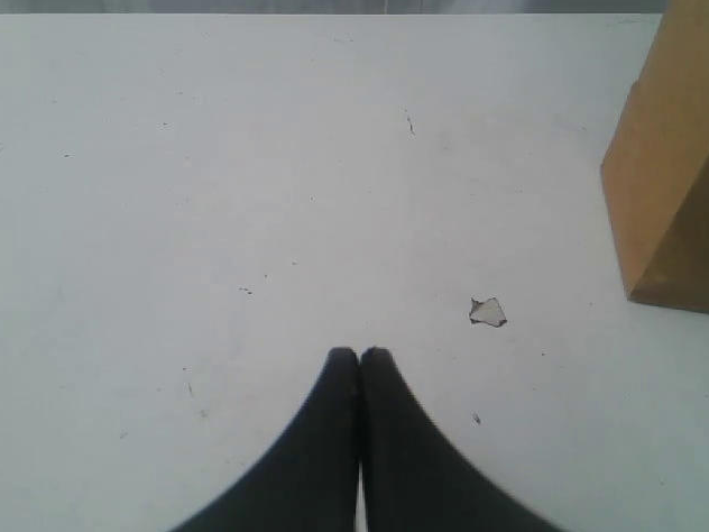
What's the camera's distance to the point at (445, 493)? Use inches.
2.7
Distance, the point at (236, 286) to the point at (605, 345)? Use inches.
8.0
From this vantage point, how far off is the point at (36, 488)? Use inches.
9.2
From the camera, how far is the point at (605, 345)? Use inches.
11.7
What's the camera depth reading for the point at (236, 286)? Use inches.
12.6
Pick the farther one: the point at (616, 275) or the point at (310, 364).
point at (616, 275)
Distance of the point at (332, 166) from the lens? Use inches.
16.3
